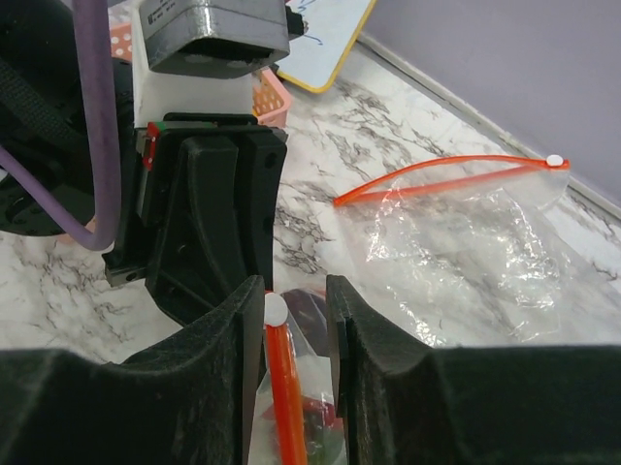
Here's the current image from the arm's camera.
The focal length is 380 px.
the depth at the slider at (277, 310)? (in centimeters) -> 18.0 cm
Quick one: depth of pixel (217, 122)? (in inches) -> 6.9 in
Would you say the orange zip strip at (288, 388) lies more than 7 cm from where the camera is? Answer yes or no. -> Yes
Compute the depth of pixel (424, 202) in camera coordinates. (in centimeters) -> 47.5 cm
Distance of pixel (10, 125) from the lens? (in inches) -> 7.4 in
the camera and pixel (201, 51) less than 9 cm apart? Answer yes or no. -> No
